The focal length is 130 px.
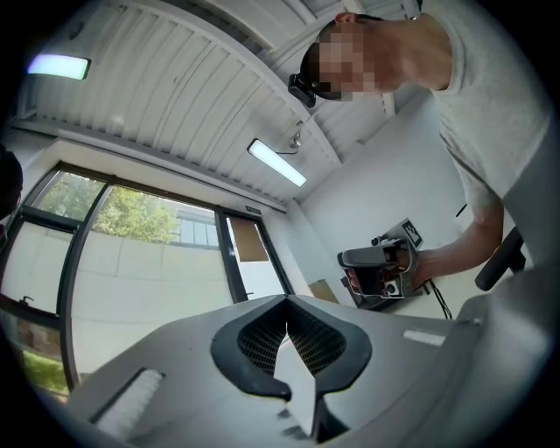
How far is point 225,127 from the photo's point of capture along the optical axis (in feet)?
4.726

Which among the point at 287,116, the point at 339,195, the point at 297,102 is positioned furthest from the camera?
the point at 339,195

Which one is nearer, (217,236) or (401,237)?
(401,237)

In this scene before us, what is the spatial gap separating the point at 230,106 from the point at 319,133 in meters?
1.407

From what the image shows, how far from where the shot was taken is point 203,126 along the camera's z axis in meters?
1.309

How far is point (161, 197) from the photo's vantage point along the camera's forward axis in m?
1.390

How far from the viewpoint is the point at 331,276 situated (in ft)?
7.103

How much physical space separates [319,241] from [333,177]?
149.5cm

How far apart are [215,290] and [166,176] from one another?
1.535 metres

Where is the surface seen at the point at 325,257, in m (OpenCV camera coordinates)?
(0.797, 0.594, 2.302)

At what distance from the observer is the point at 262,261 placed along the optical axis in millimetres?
2027

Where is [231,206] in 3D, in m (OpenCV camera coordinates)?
(-0.893, -0.322, 2.228)

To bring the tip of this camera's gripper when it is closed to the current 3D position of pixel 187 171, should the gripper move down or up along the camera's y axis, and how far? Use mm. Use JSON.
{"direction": "up", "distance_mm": 778}

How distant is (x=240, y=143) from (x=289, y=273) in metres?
2.133

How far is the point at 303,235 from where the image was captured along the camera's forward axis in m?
2.696

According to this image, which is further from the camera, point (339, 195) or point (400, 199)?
point (339, 195)

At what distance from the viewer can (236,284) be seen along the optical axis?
1437mm

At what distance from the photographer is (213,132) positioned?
1422 millimetres

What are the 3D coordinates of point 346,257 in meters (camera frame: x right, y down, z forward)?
(0.103, 0.053, 0.198)

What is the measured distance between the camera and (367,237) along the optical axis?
207.0 cm

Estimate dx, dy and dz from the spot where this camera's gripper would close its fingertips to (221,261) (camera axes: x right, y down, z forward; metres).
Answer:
(-0.767, 0.401, 1.436)

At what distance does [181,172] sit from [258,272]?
1.760 m

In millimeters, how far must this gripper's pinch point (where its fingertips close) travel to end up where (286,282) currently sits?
2082

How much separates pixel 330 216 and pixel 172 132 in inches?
116.16

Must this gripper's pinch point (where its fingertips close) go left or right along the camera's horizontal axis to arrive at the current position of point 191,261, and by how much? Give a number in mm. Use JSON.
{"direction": "left", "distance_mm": 1007}

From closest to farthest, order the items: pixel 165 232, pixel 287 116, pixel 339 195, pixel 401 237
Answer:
1. pixel 401 237
2. pixel 165 232
3. pixel 287 116
4. pixel 339 195

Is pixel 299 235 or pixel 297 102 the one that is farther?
pixel 299 235
